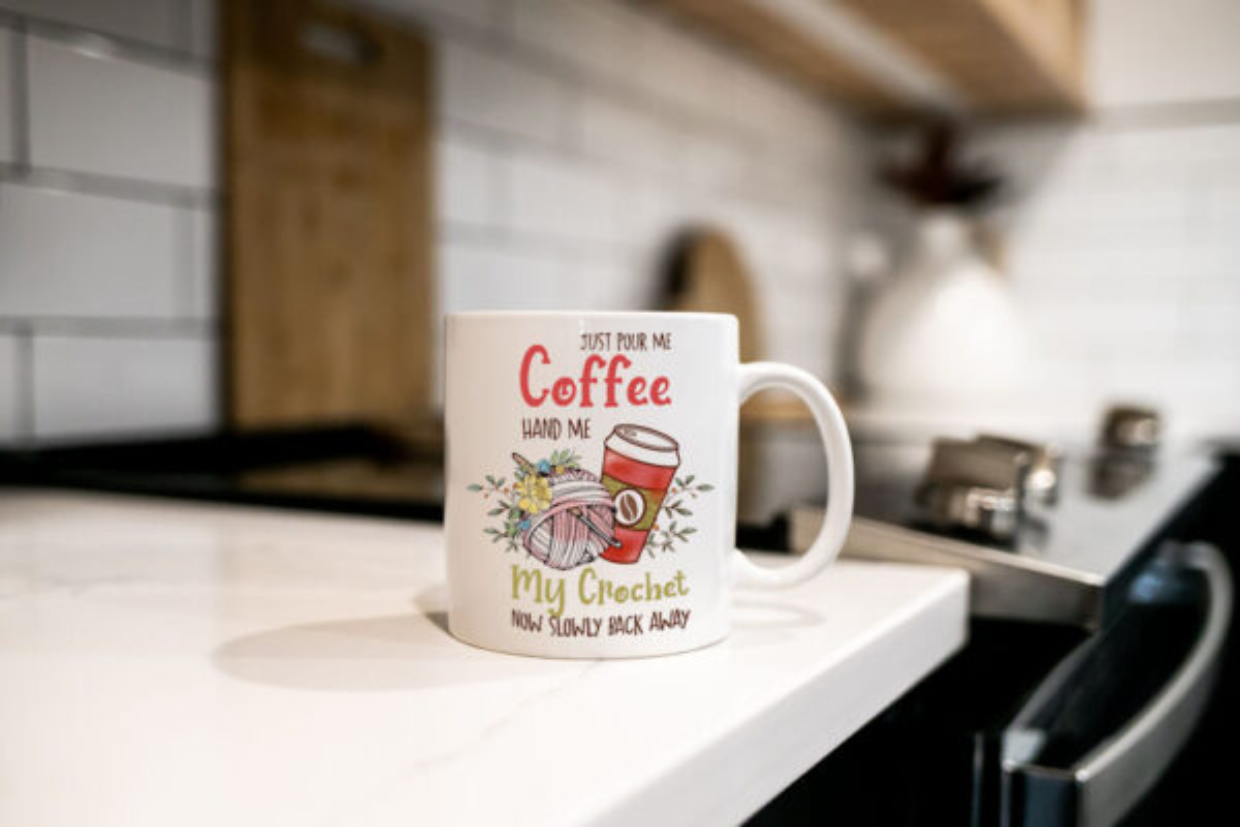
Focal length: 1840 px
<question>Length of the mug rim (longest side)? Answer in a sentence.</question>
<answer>The overall length of the mug rim works out to 8.2 cm.</answer>
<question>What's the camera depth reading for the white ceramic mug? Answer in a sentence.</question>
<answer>Relative to the camera, the white ceramic mug sits at a depth of 50.8 cm.</answer>
